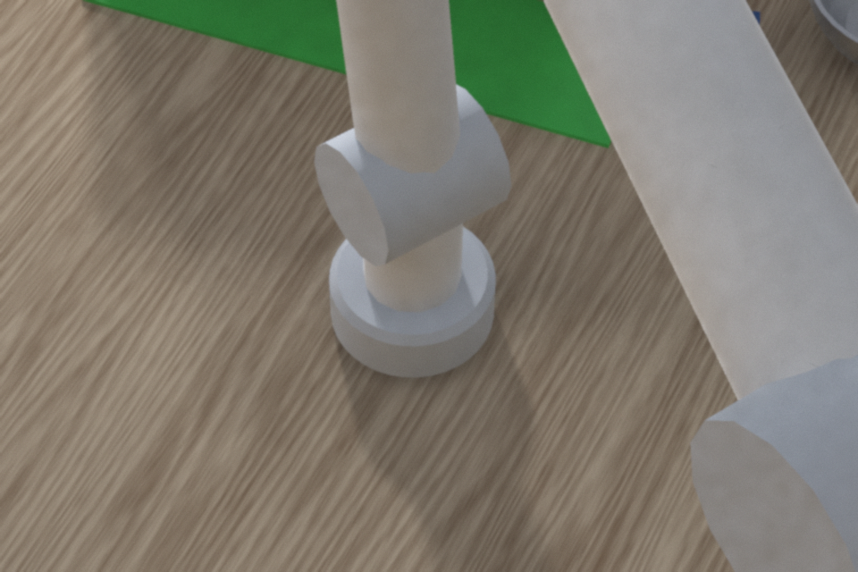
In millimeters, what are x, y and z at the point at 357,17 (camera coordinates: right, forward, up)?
(-30, 867, 112)

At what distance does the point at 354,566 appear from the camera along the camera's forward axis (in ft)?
3.16

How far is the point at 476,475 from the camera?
3.257 feet

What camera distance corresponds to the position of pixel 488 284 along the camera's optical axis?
1017 mm

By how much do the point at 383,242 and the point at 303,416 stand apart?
0.12 meters

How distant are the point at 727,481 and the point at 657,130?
0.09 meters

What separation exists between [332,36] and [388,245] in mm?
260

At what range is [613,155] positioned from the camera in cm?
111.1

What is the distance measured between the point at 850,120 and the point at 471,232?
233 millimetres

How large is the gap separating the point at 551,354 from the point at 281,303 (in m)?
0.14

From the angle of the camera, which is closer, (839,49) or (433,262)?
(433,262)

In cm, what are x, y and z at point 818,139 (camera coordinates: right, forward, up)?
(9.8, 52.6, 3.7)

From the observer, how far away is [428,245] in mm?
966

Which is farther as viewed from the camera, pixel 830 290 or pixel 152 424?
pixel 152 424

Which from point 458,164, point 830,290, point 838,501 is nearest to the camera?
point 838,501

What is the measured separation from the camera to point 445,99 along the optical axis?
90.6 cm

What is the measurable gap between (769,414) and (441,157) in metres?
0.47

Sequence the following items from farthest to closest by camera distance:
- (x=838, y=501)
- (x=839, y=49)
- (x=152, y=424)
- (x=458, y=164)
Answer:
(x=839, y=49) > (x=152, y=424) > (x=458, y=164) > (x=838, y=501)

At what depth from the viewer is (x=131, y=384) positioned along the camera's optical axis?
3.354 ft

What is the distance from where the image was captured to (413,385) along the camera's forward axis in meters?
1.02

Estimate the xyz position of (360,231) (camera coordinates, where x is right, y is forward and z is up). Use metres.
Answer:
(-0.031, 0.952, 0.025)

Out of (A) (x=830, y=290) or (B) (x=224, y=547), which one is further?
(B) (x=224, y=547)

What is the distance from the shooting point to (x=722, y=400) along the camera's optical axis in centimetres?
101.9
